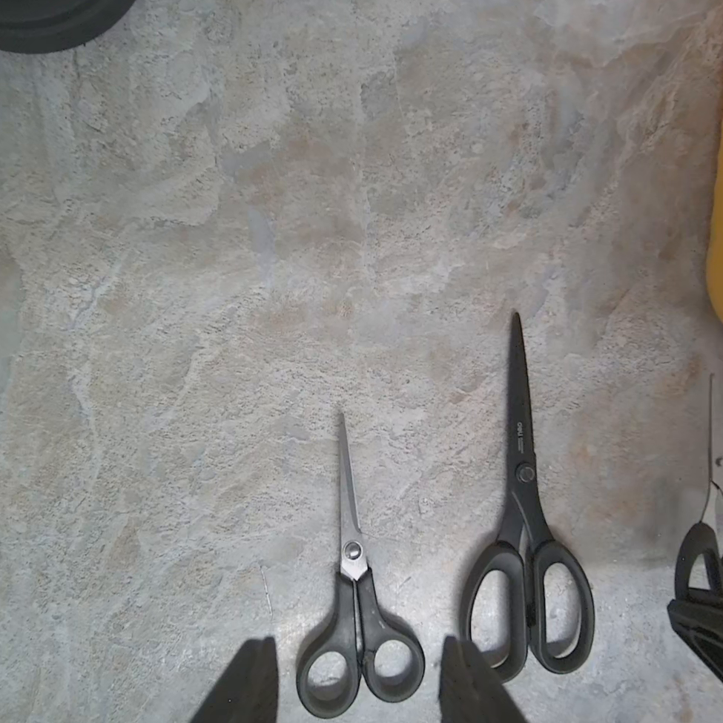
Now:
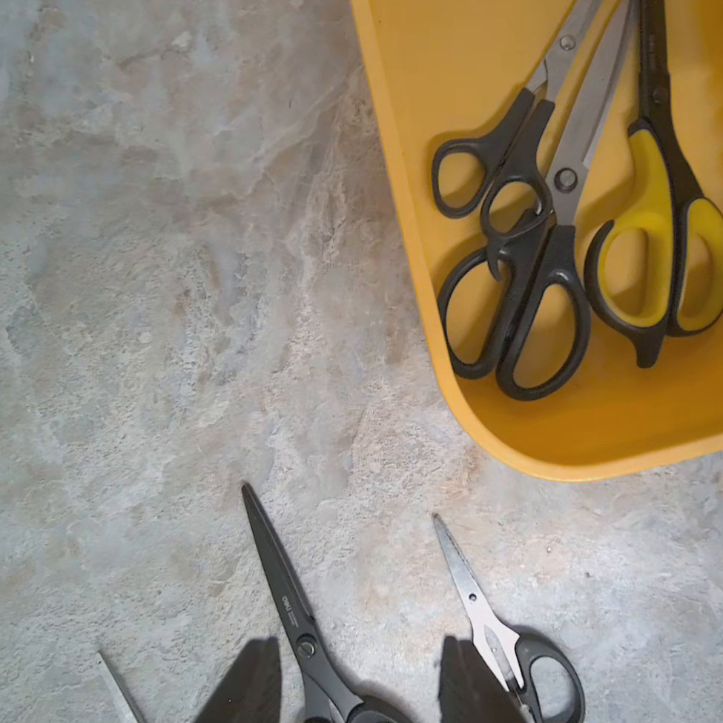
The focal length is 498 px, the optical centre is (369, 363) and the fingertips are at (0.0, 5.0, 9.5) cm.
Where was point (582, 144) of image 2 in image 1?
out of view
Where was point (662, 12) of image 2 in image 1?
out of view
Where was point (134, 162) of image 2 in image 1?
out of view
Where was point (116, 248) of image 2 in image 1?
[481, 59]
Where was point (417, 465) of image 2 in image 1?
[653, 353]
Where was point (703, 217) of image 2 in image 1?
out of view
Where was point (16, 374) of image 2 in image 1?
[355, 130]
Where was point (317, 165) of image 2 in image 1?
[662, 69]
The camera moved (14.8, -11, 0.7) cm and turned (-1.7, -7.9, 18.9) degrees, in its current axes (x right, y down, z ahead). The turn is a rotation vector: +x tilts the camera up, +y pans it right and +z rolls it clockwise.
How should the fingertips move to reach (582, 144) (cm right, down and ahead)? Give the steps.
Same point in image 1: out of view, so can't triangulate
Depth ≈ 21.1 cm
Right of the camera ≈ 9.0 cm
Down from the camera ≈ -8.7 cm
Offset = (right, down, depth) − fingertips = (9.0, -8.7, 21.1) − (0.0, 5.0, 9.5) = (9.0, -13.7, 11.6) cm
Between the fingers? no
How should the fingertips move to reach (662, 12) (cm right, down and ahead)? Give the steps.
Same point in image 1: out of view, so can't triangulate
Depth ≈ 21.0 cm
Right of the camera ≈ 12.4 cm
Down from the camera ≈ -13.9 cm
Offset = (right, down, depth) − fingertips = (12.4, -13.9, 21.0) − (0.0, 5.0, 9.5) = (12.4, -18.9, 11.5) cm
Between the fingers? no
